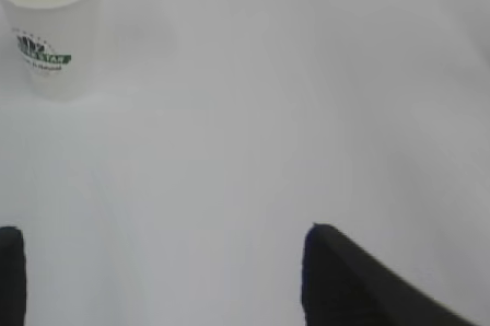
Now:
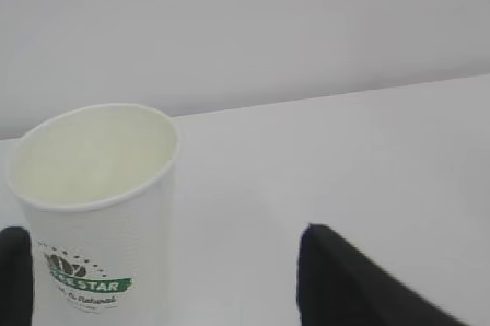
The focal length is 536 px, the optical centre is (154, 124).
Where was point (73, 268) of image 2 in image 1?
[36, 46]
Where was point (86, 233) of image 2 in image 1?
[45, 24]
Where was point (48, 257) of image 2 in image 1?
[20, 39]
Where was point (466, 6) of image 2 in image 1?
out of view
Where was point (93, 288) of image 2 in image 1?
[48, 59]
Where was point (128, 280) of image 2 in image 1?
[69, 56]
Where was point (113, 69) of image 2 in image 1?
out of view
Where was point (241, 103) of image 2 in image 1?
out of view
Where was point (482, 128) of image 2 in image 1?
out of view
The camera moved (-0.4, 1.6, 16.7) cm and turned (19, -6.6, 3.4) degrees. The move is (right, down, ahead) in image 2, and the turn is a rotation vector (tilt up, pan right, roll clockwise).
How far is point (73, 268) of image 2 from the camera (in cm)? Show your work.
Match in image 1: (36, 46)
Lens distortion: small
Corrected for the turn = (36, 46) rotated by (-19, 6.6, -3.4) degrees = (100, 231)
Disparity in y = 231 - 268 = -37 px
Pixels from centre = 231 - 124 = 107 px
Depth = (focal length * move down - pixels from centre * move ahead) / disparity = (536 * 1.6 - 107 * 16.7) / (-37) = (857.6 - 1786.9) / (-37) = -929.3 / (-37) = 25.1 cm
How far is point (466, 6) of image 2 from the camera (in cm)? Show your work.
Match in image 1: out of view, so can't triangulate
Estimated depth: about 50.0 cm
